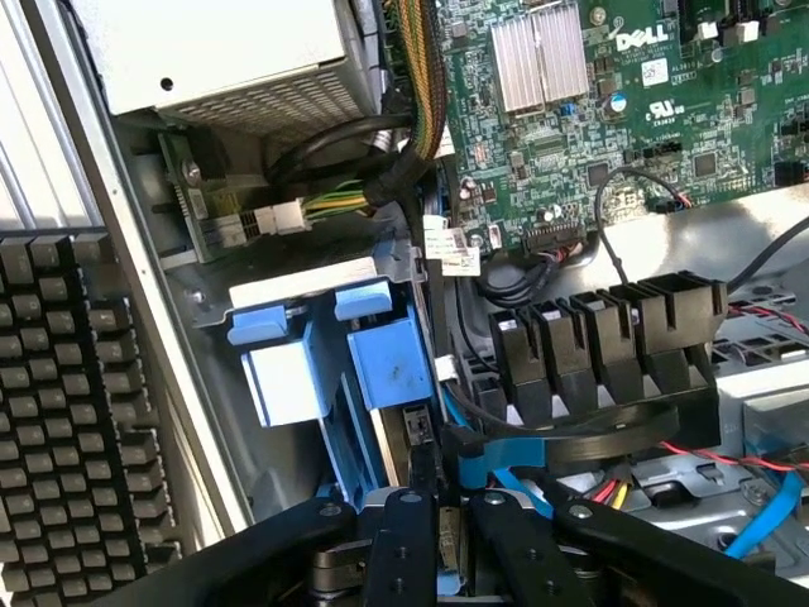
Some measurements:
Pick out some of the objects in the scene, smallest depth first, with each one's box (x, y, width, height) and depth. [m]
1. silver heatsink: [492, 0, 97, 113]; 0.251 m
2. green circuit board: [440, 0, 369, 252]; 0.263 m
3. black keyboard: [0, 234, 182, 373]; 0.312 m

